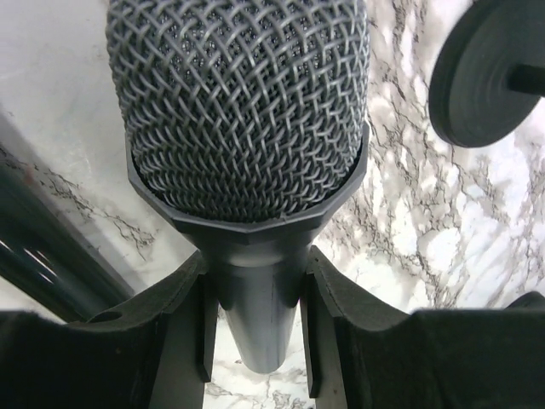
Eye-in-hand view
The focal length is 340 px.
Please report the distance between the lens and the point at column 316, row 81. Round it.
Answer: 6 centimeters
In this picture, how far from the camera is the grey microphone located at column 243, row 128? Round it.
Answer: 6 centimeters
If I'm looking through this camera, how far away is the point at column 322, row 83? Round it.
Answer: 6 centimeters
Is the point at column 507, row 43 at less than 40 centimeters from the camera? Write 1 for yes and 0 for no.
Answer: 1
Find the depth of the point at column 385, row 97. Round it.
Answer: 22 centimeters
